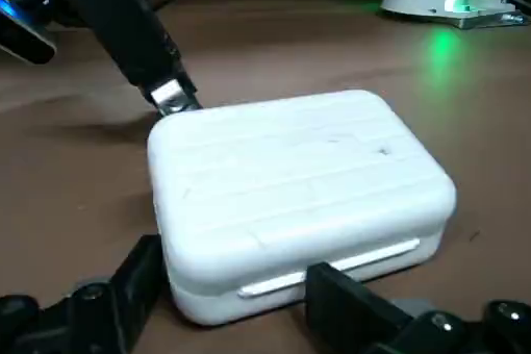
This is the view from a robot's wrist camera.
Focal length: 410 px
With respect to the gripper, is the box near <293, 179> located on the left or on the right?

Right, I think.

